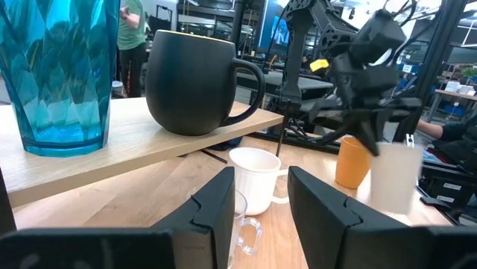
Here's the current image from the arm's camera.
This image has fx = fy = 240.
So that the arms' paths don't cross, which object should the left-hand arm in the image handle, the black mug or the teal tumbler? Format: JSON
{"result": "the teal tumbler"}
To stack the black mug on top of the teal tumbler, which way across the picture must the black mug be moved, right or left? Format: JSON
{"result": "left"}
